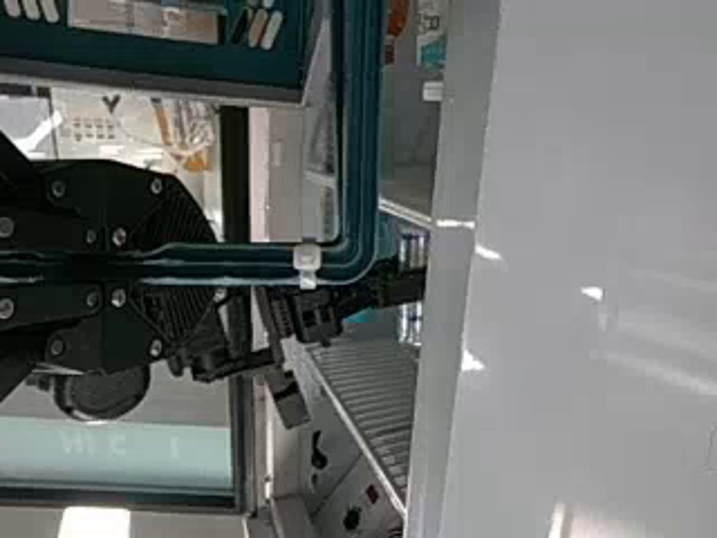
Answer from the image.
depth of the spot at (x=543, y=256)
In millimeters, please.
I'd say 272 mm.

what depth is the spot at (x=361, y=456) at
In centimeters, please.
Depth: 87.0 cm.

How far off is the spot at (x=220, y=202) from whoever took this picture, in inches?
31.2 in, roughly.

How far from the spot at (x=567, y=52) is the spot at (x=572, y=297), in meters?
That's roughly 0.137 m.

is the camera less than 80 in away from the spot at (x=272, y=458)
yes

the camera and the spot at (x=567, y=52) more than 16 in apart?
no

